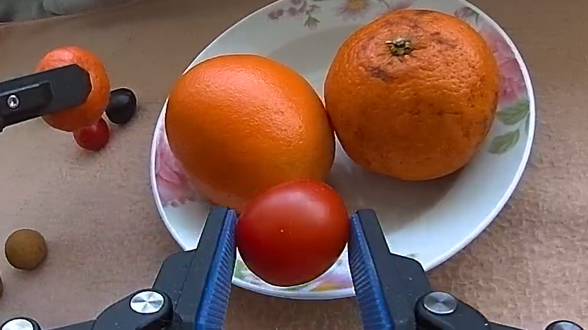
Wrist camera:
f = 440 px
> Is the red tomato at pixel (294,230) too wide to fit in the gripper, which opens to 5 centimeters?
no
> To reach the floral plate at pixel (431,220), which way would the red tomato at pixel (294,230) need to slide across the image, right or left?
right
